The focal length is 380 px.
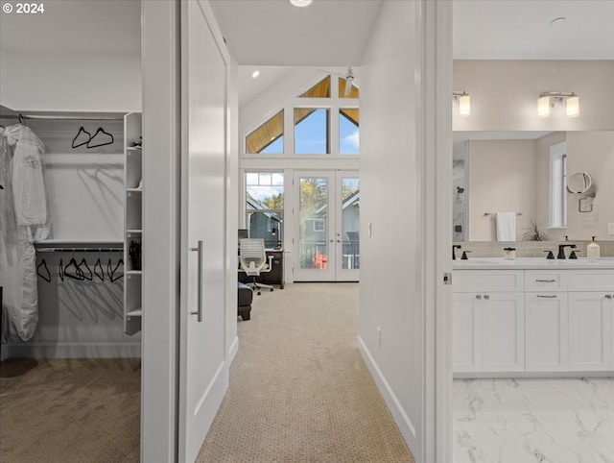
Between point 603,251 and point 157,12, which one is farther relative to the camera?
point 603,251

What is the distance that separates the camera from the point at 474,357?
2695 millimetres

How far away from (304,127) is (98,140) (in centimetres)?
518

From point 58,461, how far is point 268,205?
6.07 meters

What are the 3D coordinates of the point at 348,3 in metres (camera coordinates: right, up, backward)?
(0.27, 1.49, -2.50)

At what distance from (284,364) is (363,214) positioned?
1.37 meters

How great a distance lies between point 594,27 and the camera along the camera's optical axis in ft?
9.48

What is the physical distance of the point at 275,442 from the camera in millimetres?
1915

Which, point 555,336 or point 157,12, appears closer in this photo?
point 157,12

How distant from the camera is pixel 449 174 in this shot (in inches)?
66.4

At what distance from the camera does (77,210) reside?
3.16 meters

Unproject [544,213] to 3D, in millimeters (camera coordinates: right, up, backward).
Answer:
(2041, 153, -3293)

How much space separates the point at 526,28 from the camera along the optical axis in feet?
9.55

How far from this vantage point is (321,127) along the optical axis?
7.91m

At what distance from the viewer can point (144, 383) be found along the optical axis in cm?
154

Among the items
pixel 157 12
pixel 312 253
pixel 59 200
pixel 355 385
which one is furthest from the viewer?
pixel 312 253

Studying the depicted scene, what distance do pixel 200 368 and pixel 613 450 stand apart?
2.05 metres

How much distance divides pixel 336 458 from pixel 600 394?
1965 millimetres

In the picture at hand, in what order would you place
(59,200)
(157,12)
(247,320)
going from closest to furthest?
(157,12) < (59,200) < (247,320)

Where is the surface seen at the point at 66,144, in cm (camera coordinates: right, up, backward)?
(-198, 72, -316)

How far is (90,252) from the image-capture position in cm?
317

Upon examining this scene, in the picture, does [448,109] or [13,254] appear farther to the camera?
[13,254]

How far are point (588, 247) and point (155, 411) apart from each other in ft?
11.5
